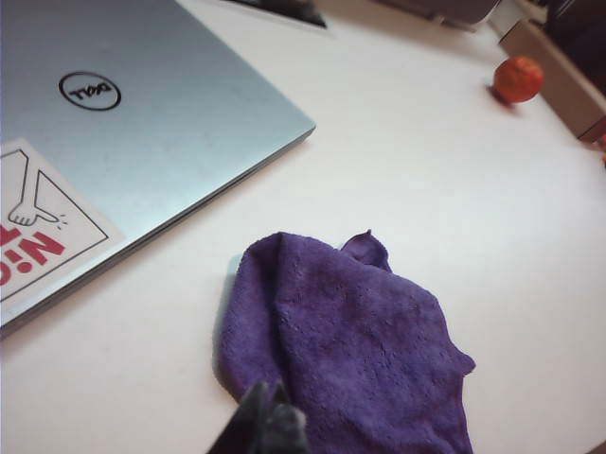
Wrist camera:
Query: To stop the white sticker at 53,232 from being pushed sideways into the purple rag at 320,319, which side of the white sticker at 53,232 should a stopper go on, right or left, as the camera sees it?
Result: Right
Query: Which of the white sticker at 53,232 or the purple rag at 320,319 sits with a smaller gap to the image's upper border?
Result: The white sticker
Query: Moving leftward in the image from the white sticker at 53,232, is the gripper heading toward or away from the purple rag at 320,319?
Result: Away from
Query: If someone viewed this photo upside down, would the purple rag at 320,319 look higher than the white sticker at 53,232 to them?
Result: Yes
